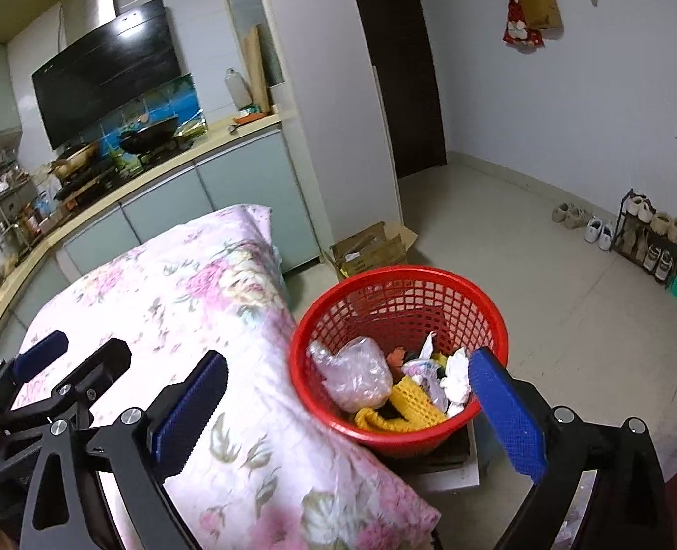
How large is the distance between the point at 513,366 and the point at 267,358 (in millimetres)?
904

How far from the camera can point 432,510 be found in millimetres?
189

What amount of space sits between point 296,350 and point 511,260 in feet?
4.182

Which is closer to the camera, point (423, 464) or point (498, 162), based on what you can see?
point (423, 464)

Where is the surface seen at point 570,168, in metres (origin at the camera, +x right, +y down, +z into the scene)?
(1.358, -0.622, 1.308)

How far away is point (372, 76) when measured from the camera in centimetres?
89.8

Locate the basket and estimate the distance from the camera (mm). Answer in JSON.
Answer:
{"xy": [449, 287], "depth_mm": 319}

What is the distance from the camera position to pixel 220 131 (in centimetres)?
120.6

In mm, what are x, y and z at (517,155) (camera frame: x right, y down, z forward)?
(1186, -791, 1645)

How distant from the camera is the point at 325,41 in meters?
0.772

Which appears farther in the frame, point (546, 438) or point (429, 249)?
point (429, 249)

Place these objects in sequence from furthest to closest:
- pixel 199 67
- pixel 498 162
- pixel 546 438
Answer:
pixel 498 162, pixel 199 67, pixel 546 438

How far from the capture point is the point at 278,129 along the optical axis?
3.674 ft

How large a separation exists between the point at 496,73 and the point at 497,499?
6.972 feet

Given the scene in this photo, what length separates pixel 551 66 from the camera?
3.375 ft

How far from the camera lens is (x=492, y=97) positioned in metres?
1.553

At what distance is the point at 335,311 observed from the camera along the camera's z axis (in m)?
0.344

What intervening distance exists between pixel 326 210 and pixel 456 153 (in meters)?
1.623
